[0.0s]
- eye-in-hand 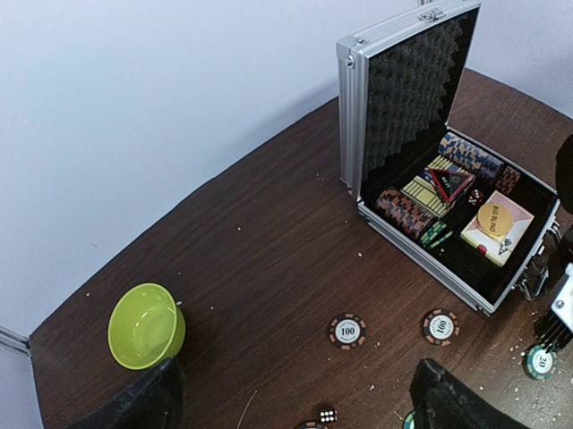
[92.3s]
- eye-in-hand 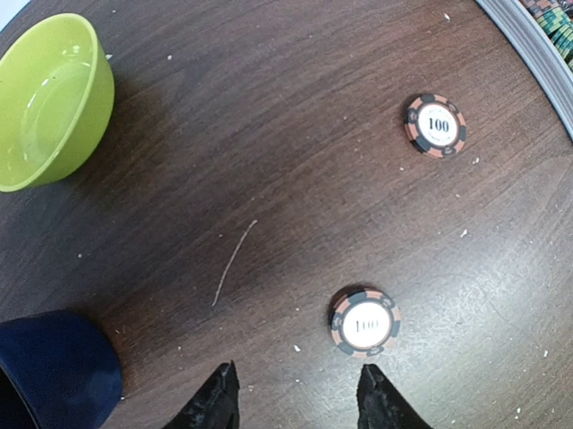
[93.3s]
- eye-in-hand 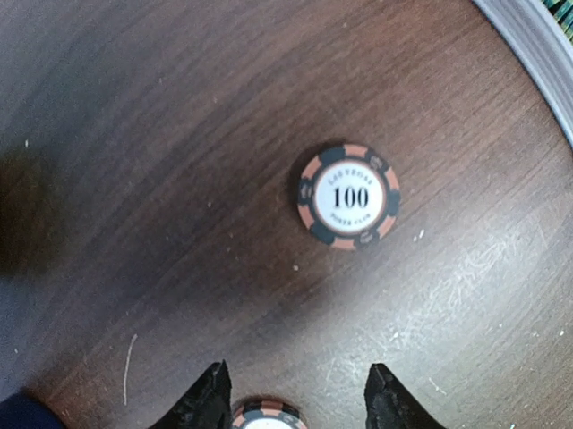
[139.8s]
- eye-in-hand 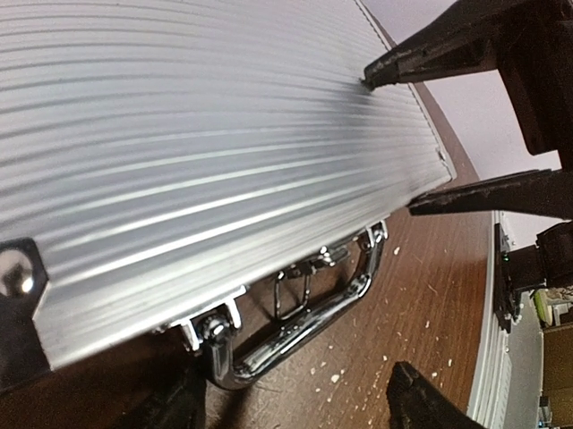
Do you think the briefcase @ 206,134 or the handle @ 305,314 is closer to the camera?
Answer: The briefcase.
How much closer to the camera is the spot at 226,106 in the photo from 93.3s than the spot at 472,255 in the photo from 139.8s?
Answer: 20.4 centimetres.
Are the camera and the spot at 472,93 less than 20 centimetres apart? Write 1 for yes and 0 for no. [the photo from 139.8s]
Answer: 0
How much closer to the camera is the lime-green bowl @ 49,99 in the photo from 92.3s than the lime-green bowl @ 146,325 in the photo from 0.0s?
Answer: 20.9 centimetres.
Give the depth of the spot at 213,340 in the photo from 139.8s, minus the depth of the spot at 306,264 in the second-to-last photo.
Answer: -4.3 centimetres.
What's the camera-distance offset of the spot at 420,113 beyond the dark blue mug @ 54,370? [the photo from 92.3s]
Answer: 5.7 centimetres.
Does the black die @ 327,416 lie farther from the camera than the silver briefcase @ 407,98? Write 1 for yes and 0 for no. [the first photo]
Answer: 0
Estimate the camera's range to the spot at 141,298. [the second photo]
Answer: 16.5 centimetres.
